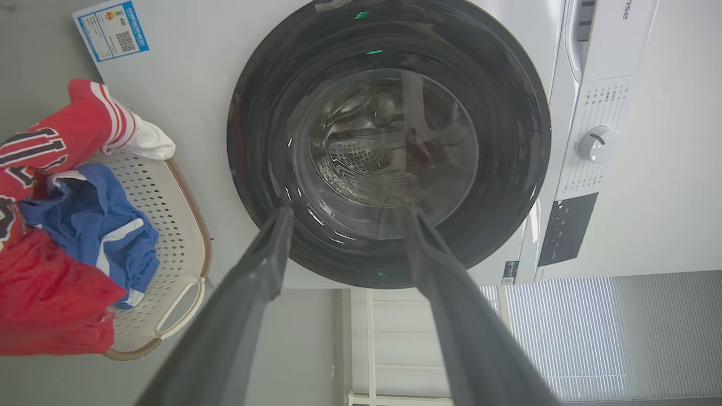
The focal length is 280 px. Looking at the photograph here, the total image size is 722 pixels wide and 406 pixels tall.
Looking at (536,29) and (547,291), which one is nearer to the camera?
(536,29)

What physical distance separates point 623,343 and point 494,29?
7.944 feet

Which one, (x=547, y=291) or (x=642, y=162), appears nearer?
(x=642, y=162)

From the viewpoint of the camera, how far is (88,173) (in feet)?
1.055

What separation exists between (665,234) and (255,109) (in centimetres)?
82.0

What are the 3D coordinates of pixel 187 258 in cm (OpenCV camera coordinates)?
(-31.8, 12.0, 51.1)

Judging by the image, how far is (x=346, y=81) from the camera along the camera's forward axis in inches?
16.73

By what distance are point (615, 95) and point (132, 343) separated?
785 millimetres

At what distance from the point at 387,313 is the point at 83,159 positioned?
6.756ft

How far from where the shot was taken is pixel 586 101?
398mm

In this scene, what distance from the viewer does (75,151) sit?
0.291 meters

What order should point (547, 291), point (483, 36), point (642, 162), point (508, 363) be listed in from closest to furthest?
point (508, 363) < point (483, 36) < point (642, 162) < point (547, 291)

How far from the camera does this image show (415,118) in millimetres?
458

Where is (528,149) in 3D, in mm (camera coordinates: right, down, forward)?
(244, -64, 392)

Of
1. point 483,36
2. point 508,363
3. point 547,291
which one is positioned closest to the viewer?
point 508,363

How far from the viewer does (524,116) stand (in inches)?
14.64

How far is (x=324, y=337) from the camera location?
157.2 centimetres

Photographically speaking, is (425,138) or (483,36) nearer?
(483,36)

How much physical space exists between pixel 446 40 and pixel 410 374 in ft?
6.961

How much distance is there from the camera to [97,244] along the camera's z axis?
15.08 inches

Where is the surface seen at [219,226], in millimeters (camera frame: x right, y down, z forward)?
(-294, 68, 584)

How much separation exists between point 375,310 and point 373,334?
0.558 ft

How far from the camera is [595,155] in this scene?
428 millimetres
